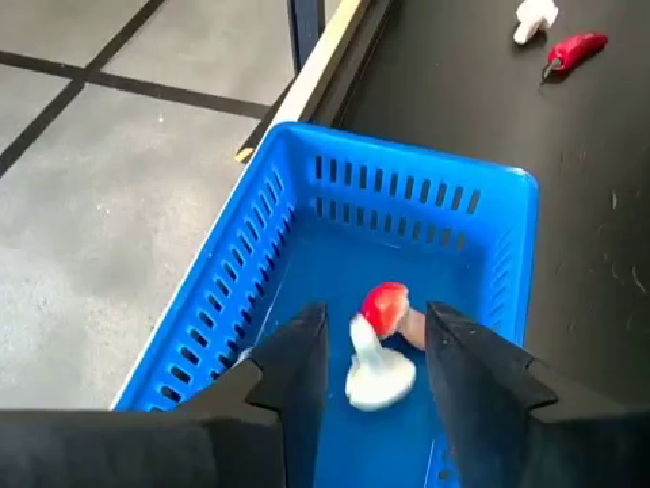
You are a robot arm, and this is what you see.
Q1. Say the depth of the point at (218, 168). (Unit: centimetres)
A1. 137.5 centimetres

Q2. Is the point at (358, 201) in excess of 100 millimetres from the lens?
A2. yes

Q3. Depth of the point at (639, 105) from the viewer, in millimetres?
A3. 259 millimetres

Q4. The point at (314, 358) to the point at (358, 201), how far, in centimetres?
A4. 13.4 centimetres

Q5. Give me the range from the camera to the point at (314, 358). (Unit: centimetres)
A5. 7.7 centimetres

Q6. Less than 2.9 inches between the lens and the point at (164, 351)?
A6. no

